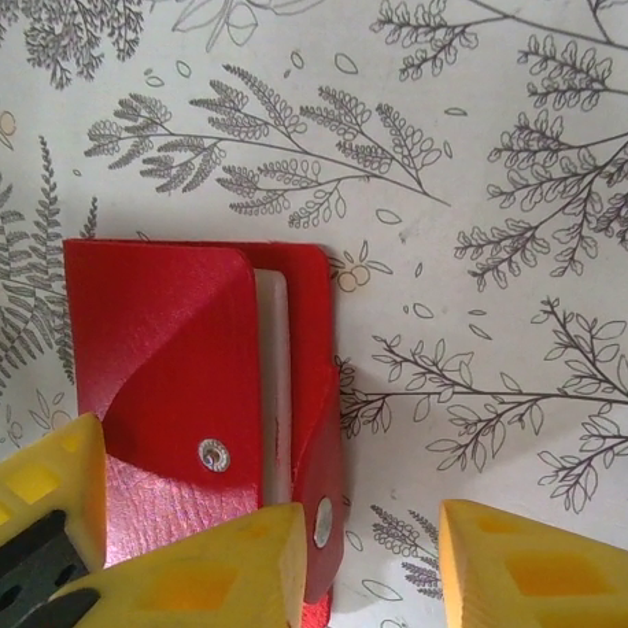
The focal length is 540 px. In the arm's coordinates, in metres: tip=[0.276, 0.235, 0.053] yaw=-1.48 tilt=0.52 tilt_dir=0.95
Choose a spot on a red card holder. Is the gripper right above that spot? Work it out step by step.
Red card holder: at (162, 310)
Spot straight below the gripper: (436, 452)
Offset right in the image ≈ -0.067 m
Offset up in the image ≈ 0.035 m
Image right, in the arm's axes = (cos(yaw), sin(yaw)) = (cos(-1.48), sin(-1.48)) = (0.091, -0.996)
Image up, in the arm's axes = (-sin(yaw), cos(yaw)) = (0.996, 0.091)
Move = offset right × image right + offset up × image up = -0.067 × (0.091, -0.996) + 0.035 × (0.996, 0.091) = (0.029, 0.070) m
Goal = tip + move = (0.276, 0.235) + (0.029, 0.070) = (0.305, 0.305) m
Distance to move = √(0.029² + 0.070²) = 0.076 m
Lined up (within 0.02 m)? 0.076 ≥ 0.02, so no
